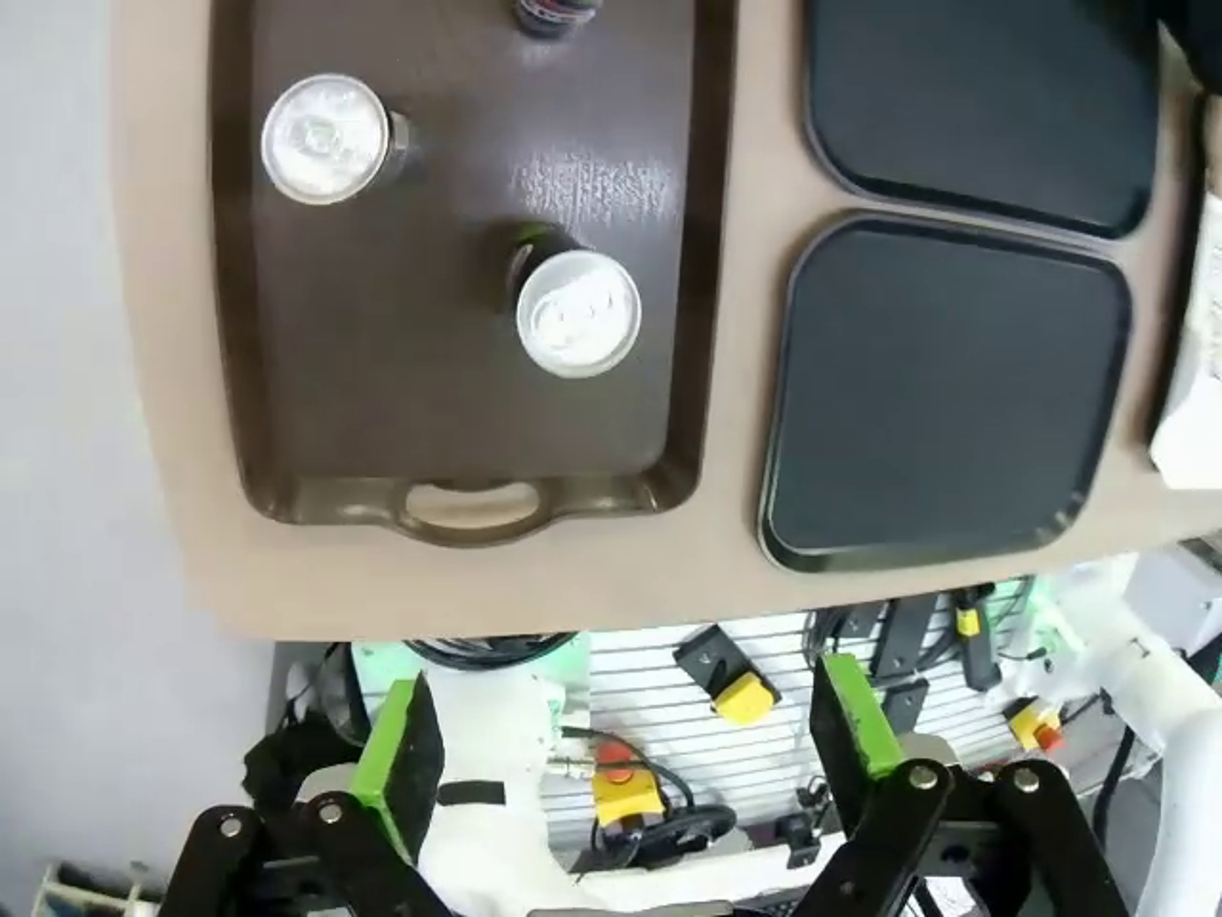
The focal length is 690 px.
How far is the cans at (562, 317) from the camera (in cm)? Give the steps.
Physical size: about 5.2 cm
Edge pixels: (537, 362), (599, 253)
Apparent size = sqrt((599 - 537)^2 + (362 - 253)^2) = 125 px
Distance = focal length * physical size / apparent size = 690 * 5.2 / 125 = 28.7 cm
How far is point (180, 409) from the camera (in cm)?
37.7
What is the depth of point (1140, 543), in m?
0.61
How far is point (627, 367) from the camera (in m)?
0.42
